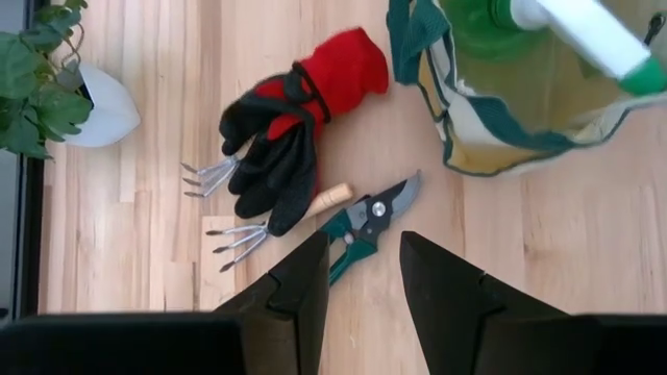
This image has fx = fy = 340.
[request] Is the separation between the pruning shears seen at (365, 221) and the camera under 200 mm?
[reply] Nope.
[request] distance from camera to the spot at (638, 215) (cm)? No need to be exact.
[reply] 27
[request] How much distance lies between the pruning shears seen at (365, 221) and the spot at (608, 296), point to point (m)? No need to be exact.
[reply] 0.20
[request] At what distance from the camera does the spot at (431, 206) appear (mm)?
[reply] 309
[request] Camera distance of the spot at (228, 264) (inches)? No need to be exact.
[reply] 14
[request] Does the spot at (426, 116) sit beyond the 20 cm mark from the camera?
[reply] Yep.
